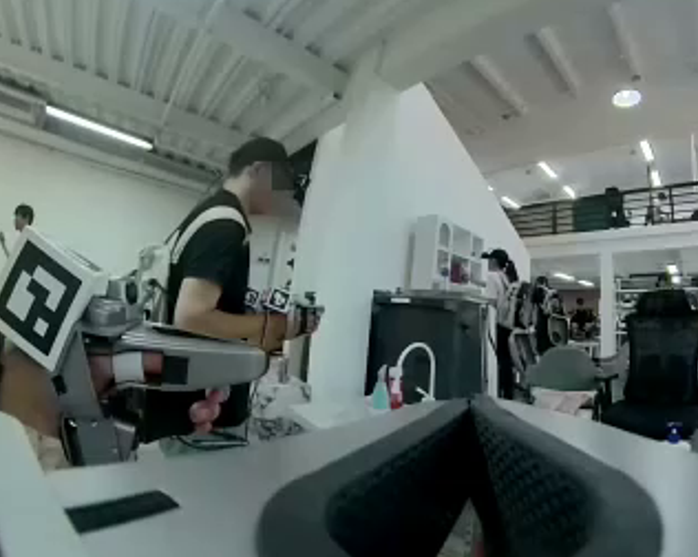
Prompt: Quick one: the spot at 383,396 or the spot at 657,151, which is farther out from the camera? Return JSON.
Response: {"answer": "spot at 657,151"}

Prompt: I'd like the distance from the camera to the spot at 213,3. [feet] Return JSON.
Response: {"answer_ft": 5.4}

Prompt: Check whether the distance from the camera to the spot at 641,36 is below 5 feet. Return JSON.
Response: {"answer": false}

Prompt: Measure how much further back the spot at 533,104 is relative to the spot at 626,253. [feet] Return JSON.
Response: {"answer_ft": 4.7}

